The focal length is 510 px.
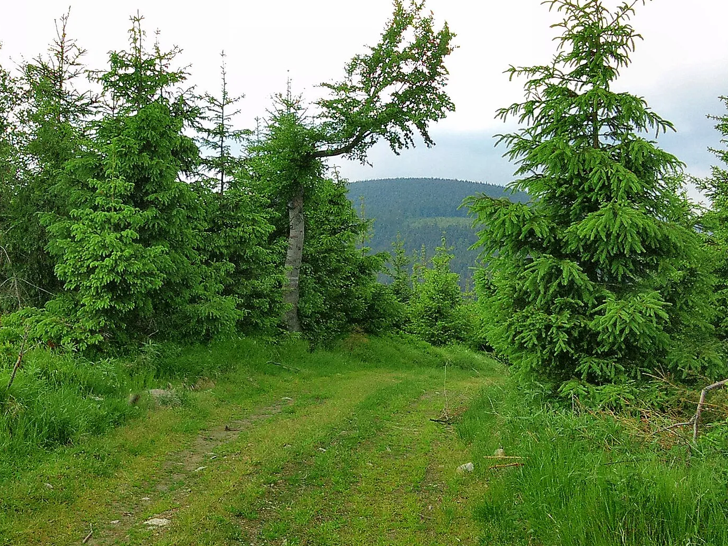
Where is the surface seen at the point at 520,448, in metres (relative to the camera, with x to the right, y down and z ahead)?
(1.79, 2.04, 6.60)

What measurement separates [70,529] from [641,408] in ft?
21.9

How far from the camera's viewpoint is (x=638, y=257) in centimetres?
859

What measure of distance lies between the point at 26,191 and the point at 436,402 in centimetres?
1123

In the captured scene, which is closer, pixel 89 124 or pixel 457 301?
pixel 89 124

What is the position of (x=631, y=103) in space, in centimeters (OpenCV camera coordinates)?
(408, -267, 839)

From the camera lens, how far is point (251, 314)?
16.2 m

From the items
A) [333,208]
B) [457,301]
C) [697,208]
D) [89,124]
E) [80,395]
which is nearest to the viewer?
[80,395]

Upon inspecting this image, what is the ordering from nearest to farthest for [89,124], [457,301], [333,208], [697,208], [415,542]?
[415,542] < [89,124] < [697,208] < [333,208] < [457,301]

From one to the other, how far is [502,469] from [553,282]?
3116 millimetres

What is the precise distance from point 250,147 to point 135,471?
44.0 feet

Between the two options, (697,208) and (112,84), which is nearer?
(112,84)

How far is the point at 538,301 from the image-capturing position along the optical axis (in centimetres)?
857

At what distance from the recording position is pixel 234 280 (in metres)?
15.5

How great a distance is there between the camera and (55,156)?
11685 millimetres

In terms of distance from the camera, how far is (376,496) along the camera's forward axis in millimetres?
6244

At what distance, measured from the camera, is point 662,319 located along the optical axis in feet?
28.3

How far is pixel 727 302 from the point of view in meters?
12.6

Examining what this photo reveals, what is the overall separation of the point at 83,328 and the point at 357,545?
7511 millimetres

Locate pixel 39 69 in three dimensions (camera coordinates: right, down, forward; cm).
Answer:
(-902, -566, 1281)

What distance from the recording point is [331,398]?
11841 millimetres

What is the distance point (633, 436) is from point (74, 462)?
647 centimetres

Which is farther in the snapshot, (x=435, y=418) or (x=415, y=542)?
(x=435, y=418)
